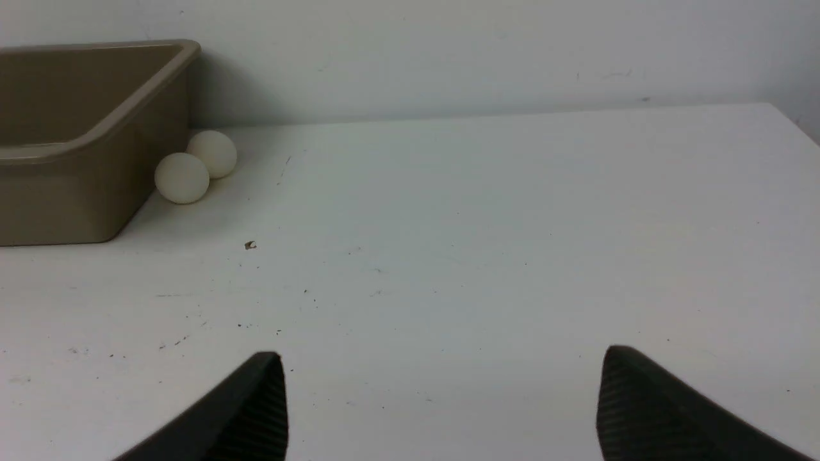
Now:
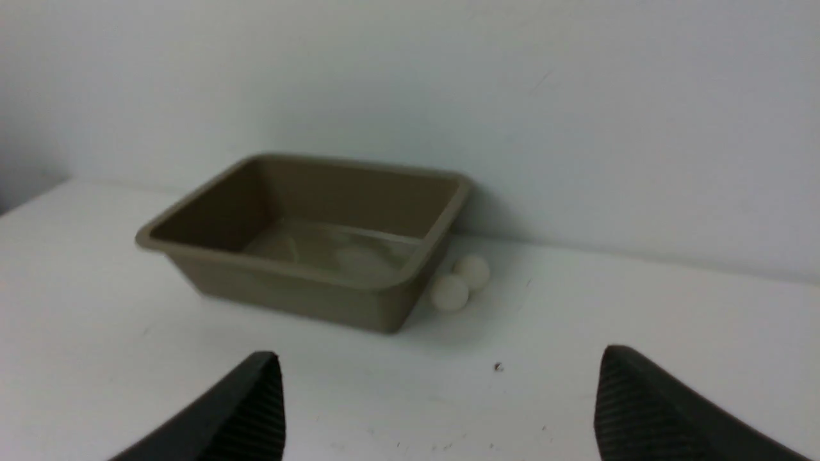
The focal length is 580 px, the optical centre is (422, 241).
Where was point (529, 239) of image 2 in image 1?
[288, 119]
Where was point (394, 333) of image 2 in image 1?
[113, 239]
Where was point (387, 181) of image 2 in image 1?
[86, 65]
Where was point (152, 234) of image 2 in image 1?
out of view
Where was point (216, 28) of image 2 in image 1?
out of view
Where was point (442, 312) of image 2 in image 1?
[178, 205]
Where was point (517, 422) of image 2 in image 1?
[275, 293]
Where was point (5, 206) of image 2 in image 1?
out of view
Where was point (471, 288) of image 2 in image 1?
[215, 173]
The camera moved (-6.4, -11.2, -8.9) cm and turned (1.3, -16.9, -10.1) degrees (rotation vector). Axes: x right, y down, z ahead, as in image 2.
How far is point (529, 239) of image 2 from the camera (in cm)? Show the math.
Match in image 1: (288, 119)
Lens distortion: small
Without the rotation = (288, 119) rotated by (-1.3, 16.9, 10.1) degrees = (482, 129)
Shift in y = 129 − 239 = -110 px
Pixels from centre = 129 − 241 = -112 px
Depth = (focal length × move down − pixels from centre × move ahead) / shift = (580 × (-11.2) − (-112) × (-8.9)) / (-110) = (-6496 − 996.8) / (-110) = -7492.8 / (-110) = 68.1 cm
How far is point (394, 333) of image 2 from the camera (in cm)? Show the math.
Match in image 1: (113, 239)
Lens distortion: small
Without the rotation = (113, 239) rotated by (-1.3, 16.9, 10.1) degrees = (310, 217)
Shift in y = 217 − 333 = -116 px
Pixels from centre = 217 − 241 = -24 px
Depth = (focal length × move down − pixels from centre × move ahead) / shift = (580 × (-11.2) − (-24) × (-8.9)) / (-116) = (-6496 − 213.6) / (-116) = -6709.6 / (-116) = 57.8 cm
